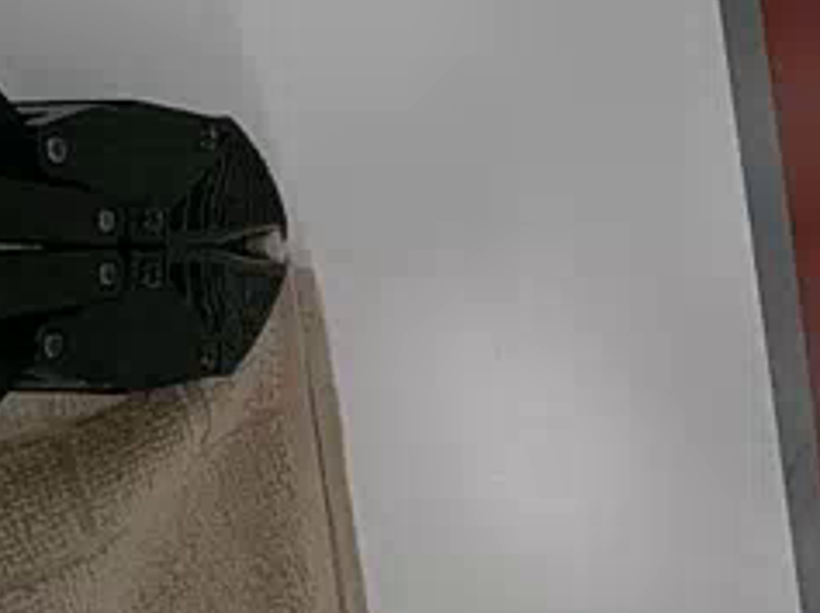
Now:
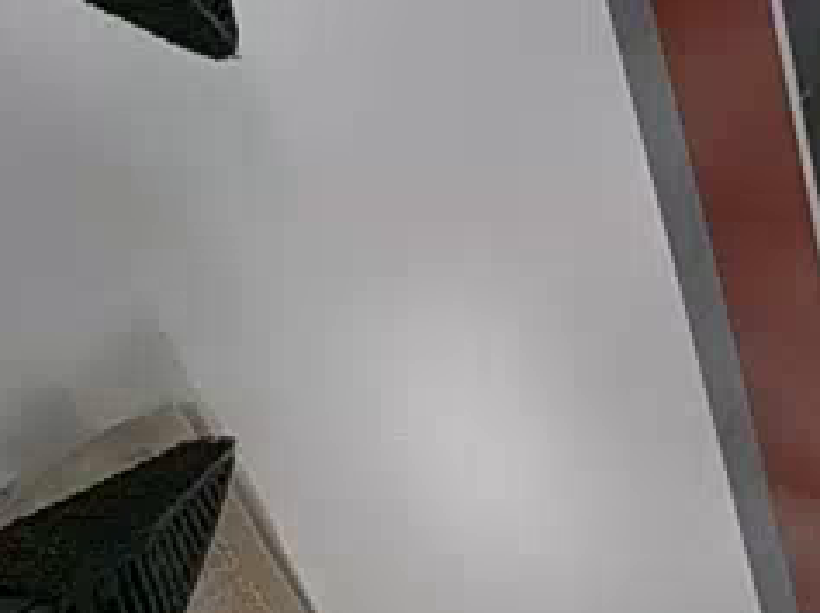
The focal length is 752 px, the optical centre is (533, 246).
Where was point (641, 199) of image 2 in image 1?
[740, 276]
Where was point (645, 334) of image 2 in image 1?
[726, 428]
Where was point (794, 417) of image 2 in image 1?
out of view
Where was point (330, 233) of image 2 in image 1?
[378, 324]
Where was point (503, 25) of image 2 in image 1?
[606, 80]
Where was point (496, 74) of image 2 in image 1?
[592, 136]
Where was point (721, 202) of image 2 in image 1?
[812, 228]
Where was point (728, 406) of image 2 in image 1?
[794, 442]
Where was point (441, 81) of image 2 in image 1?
[527, 145]
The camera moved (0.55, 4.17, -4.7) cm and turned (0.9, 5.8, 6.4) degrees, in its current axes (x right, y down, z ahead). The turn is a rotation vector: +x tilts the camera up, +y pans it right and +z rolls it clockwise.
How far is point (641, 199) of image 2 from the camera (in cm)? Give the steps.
Match in image 1: (740, 276)
Lens distortion: small
With the camera's turn undone = (740, 276) rotated by (-0.9, -5.8, -6.4) degrees = (663, 268)
Disparity in y = 268 - 199 = 69 px
Pixels from centre = 268 - 246 = 22 px
Depth = (focal length · move down - pixels from centre · move ahead) / disparity = (752 · 4.17 - 22 · (-4.7)) / 69 = (3135.84 - (-103.4)) / 69 = 3239.24 / 69 = 46.9 cm
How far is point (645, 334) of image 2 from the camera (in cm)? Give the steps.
Match in image 1: (726, 428)
Lens distortion: small
With the camera's turn undone = (726, 428) rotated by (-0.9, -5.8, -6.4) degrees = (667, 418)
Disparity in y = 418 - 334 = 84 px
Pixels from centre = 418 - 246 = 172 px
Depth = (focal length · move down - pixels from centre · move ahead) / disparity = (752 · 4.17 - 172 · (-4.7)) / 84 = (3135.84 - (-808.4)) / 84 = 3944.24 / 84 = 47.0 cm
